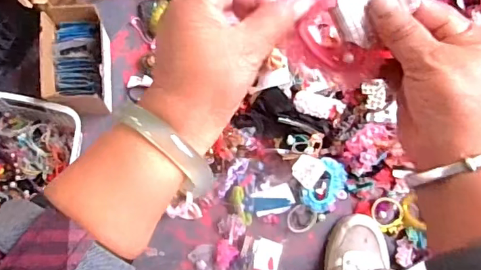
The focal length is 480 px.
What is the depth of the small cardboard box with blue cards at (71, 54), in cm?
73.9
